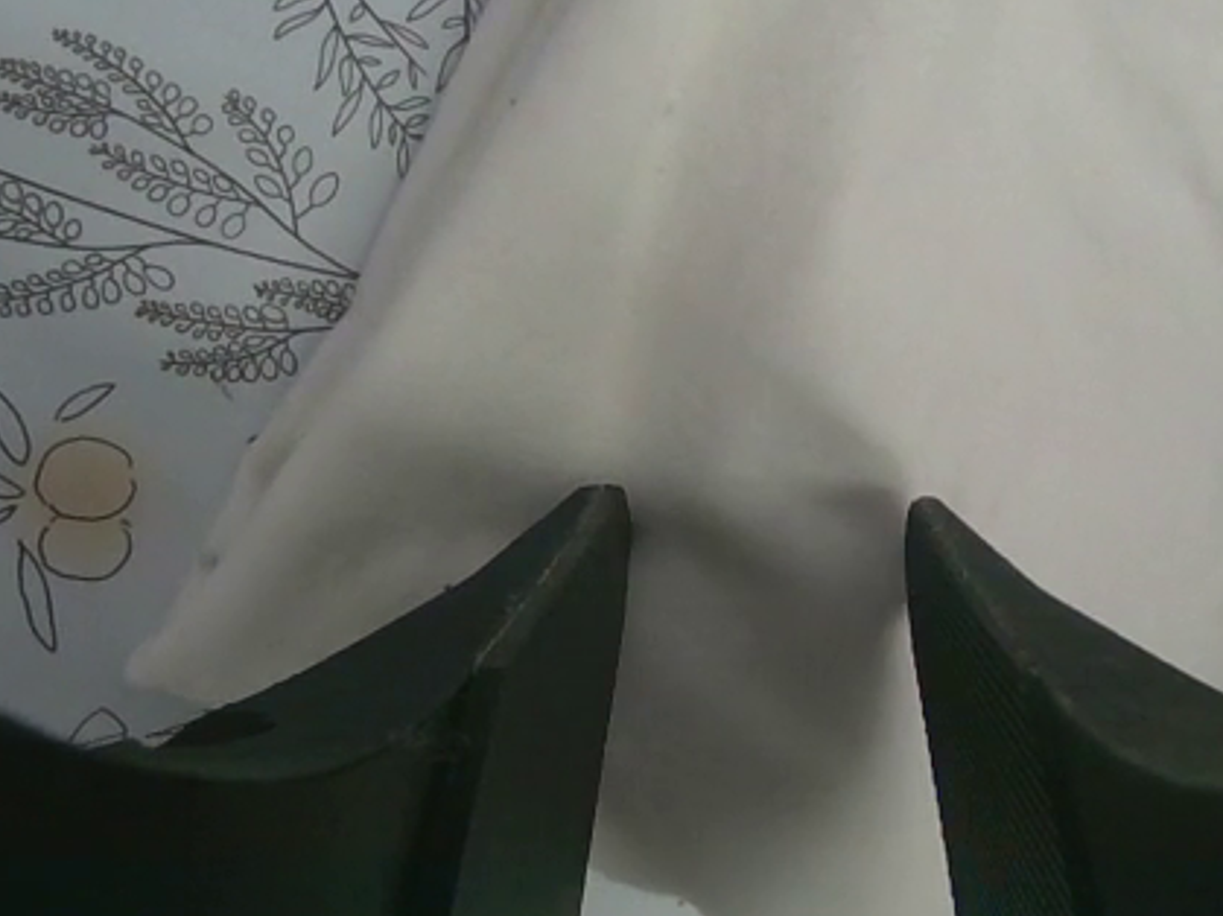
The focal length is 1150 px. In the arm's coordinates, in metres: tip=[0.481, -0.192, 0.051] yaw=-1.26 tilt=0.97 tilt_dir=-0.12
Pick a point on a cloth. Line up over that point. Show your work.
Cloth: pixel (1078, 106)
Spot straight below the gripper: (701, 504)
Error right in the picture ≈ 0.060 m
Error up in the picture ≈ 0.060 m
Picture right, in the arm's axes = (cos(yaw), sin(yaw)) = (cos(-1.26), sin(-1.26)) = (0.306, -0.952)
Picture up, in the arm's axes = (-sin(yaw), cos(yaw)) = (0.952, 0.306)
Move = error right · picture right + error up · picture up = 0.060 · (0.306, -0.952) + 0.060 · (0.952, 0.306) = (0.075, -0.039) m
Target = tip + move = (0.481, -0.192) + (0.075, -0.039) = (0.556, -0.231) m
Length of the move = √(0.075² + (-0.039)²) = 0.085 m
Lined up before moving (within 0.02 m)? 0.085 ≥ 0.02, so no
